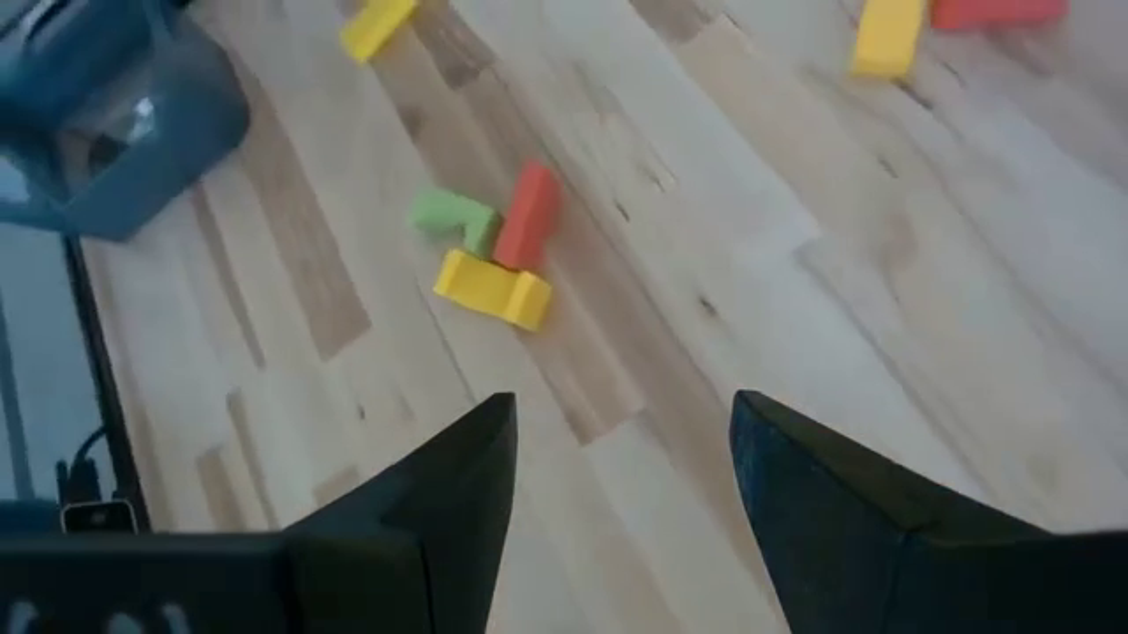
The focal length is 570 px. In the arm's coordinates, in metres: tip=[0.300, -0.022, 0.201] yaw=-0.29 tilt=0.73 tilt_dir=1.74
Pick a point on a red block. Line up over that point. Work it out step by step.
Red block: at (531, 219)
Going straight down, the gripper lands at: (740, 464)
Offset right in the picture ≈ -0.104 m
Offset up in the picture ≈ 0.140 m
Picture right, in the arm's axes = (cos(yaw), sin(yaw)) = (cos(-0.29), sin(-0.29)) = (0.958, -0.286)
Picture up, in the arm's axes = (-sin(yaw), cos(yaw)) = (0.286, 0.958)
Move = offset right × picture right + offset up × picture up = -0.104 × (0.958, -0.286) + 0.140 × (0.286, 0.958) = (-0.060, 0.164) m
Goal = tip + move = (0.300, -0.022) + (-0.060, 0.164) = (0.240, 0.142) m
Length of the move = √((-0.060)² + 0.164²) = 0.175 m
Lined up before moving (within 0.02 m)? 0.175 ≥ 0.02, so no
